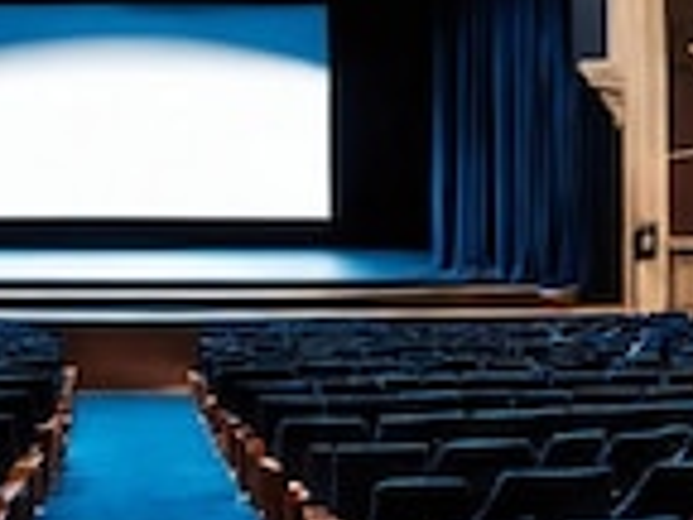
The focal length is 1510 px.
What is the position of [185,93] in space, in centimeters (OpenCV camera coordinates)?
(-187, -193, 1765)

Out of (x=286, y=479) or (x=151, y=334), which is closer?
(x=286, y=479)

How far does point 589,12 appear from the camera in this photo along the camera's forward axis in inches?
588

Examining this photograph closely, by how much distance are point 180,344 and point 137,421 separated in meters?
2.54

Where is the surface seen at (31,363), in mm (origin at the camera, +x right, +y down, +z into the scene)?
(-1581, 528, 7537)

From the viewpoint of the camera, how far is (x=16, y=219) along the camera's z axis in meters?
17.7

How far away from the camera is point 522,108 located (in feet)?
54.1

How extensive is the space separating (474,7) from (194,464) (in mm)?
11462

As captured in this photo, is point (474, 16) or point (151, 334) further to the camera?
point (474, 16)

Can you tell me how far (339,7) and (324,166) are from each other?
2.17 m

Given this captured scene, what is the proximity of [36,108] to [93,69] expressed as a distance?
2.66 feet

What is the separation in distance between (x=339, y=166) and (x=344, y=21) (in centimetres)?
178

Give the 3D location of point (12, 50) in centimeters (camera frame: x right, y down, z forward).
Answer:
(-389, -248, 1744)

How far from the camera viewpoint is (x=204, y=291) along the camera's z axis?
1305cm

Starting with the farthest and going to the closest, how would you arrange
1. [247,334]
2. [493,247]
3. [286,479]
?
[493,247], [247,334], [286,479]

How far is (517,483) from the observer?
3546mm

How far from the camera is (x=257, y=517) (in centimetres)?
574

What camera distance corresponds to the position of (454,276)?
15.7 m

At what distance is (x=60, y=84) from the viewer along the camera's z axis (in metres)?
17.5

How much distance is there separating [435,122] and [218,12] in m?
2.84

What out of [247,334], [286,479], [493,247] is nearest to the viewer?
[286,479]

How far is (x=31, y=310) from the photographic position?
12398 mm
